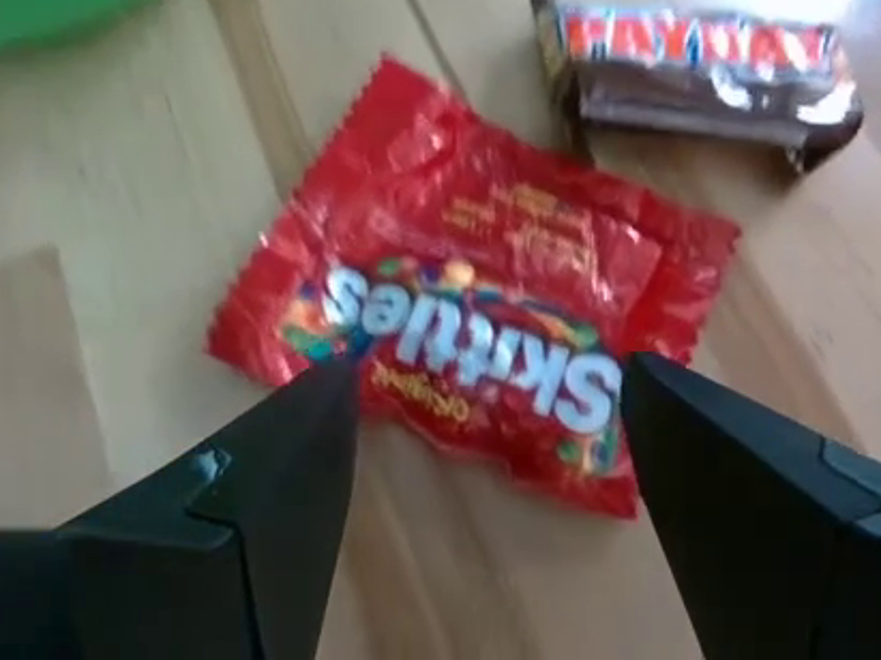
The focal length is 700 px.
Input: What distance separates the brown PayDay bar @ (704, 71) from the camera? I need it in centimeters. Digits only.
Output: 13.8
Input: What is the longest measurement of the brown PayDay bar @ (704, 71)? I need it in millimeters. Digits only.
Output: 63
